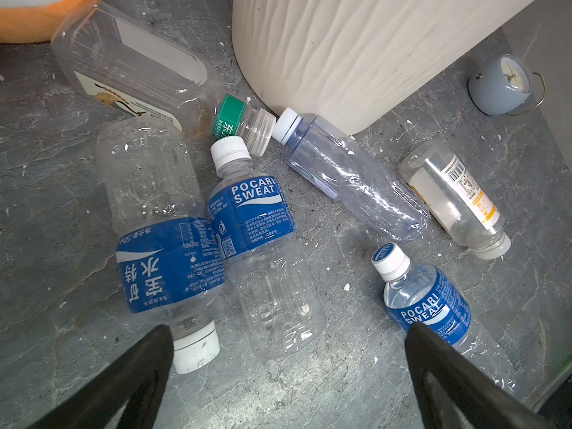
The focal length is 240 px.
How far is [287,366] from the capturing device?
8.69 inches

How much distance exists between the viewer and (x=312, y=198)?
0.265 m

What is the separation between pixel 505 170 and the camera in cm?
39.4

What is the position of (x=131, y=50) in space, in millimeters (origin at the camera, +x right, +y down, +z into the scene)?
(-117, -116, 178)

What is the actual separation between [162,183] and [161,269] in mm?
53

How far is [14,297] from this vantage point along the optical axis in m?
0.174

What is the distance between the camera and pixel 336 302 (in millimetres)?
248

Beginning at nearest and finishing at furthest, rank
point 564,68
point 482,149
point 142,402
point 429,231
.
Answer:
1. point 142,402
2. point 429,231
3. point 482,149
4. point 564,68

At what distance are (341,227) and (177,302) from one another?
0.179m

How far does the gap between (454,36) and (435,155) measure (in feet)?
0.456

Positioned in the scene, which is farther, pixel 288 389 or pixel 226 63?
pixel 226 63

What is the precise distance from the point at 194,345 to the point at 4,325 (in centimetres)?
13.0

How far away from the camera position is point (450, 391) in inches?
2.81

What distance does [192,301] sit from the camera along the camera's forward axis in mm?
156

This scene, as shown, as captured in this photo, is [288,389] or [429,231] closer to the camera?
[288,389]

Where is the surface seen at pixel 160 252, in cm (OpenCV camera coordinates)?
(-7.7, 2.1, 15.0)

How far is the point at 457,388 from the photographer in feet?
0.225
